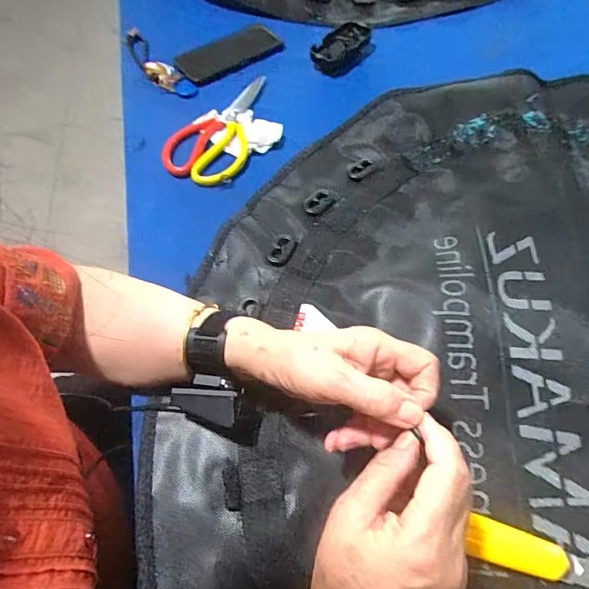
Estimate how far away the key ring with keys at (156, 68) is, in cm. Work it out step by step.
Endpoints: (125, 33), (191, 97)
Actual size ~ 14.2 cm
Apparent size = sqrt((191 - 125)**2 + (97 - 33)**2) = 92 px
Focal length ~ 430 px
Depth = focal length * actual size / apparent size = 430 * 14.2 / 92 = 66.4 cm
